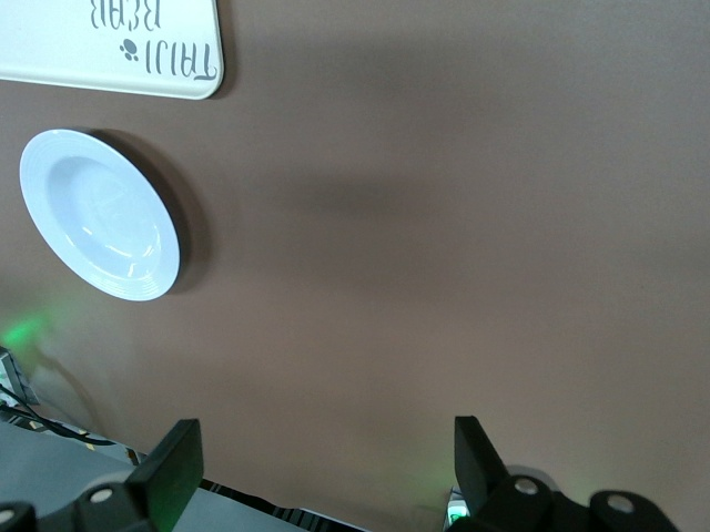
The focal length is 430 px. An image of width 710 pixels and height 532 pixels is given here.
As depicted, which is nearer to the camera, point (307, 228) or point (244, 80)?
point (244, 80)

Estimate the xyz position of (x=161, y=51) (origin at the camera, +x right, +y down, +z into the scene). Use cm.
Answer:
(-18.5, -20.4, 40.0)

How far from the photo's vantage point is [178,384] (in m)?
0.69

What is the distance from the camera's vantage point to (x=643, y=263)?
1.185 feet

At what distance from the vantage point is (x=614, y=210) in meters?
0.35

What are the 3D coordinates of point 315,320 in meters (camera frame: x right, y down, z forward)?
(-0.051, 0.064, 0.519)

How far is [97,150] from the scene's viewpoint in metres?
0.45

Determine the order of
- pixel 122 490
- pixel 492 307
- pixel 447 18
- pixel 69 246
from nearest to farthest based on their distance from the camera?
1. pixel 122 490
2. pixel 447 18
3. pixel 492 307
4. pixel 69 246

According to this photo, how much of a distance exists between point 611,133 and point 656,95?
0.04 metres

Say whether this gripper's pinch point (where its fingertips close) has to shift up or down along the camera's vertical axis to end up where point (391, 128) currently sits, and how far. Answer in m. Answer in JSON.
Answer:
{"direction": "up", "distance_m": 0.181}

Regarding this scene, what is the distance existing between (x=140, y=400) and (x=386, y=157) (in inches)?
25.58

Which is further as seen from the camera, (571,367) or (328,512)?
(328,512)

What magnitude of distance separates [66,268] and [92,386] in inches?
10.94

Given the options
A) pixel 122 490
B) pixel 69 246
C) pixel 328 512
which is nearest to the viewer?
pixel 122 490

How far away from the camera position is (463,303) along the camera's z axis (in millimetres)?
440

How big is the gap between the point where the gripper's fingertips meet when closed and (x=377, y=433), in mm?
463

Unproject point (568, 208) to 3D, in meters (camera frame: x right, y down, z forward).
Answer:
(0.177, -0.049, 0.359)

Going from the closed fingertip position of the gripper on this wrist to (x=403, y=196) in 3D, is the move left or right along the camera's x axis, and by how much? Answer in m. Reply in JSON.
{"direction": "right", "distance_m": 0.053}

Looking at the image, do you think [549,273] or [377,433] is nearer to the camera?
[549,273]

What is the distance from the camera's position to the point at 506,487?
10.6 centimetres

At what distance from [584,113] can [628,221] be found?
98 mm

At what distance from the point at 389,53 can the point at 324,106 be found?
7.3 centimetres

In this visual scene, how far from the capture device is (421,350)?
0.49 m

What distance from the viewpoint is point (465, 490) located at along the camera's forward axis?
13.6cm

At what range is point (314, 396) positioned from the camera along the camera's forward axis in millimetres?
593

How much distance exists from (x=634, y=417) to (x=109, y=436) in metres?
0.93

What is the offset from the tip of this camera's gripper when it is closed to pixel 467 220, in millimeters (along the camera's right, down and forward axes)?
(111, -103, 228)
